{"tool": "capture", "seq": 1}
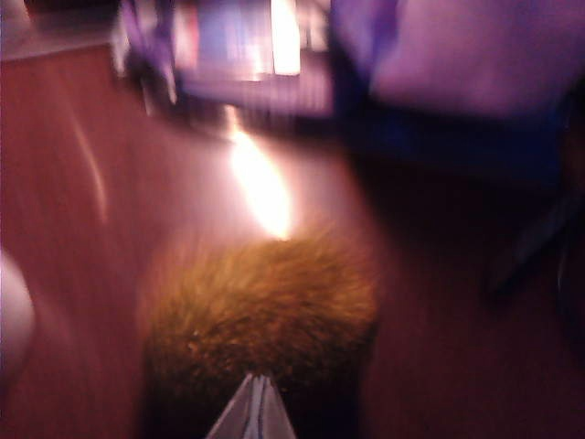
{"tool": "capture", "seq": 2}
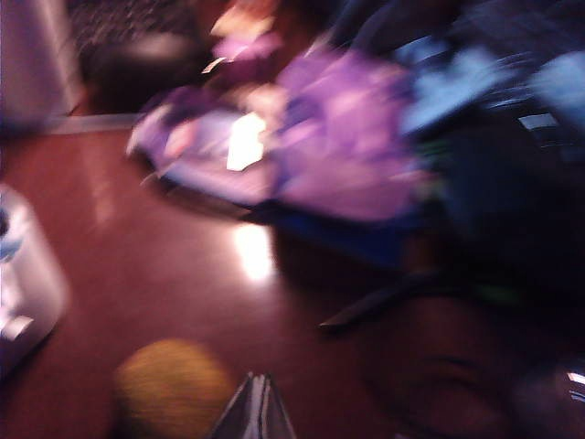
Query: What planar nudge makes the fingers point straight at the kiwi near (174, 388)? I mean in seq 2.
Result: 5.5cm left; 10.0cm down.
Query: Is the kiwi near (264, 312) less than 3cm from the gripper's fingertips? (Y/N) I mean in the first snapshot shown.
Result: N.
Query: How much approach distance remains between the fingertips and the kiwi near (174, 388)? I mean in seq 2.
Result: 7.1cm.
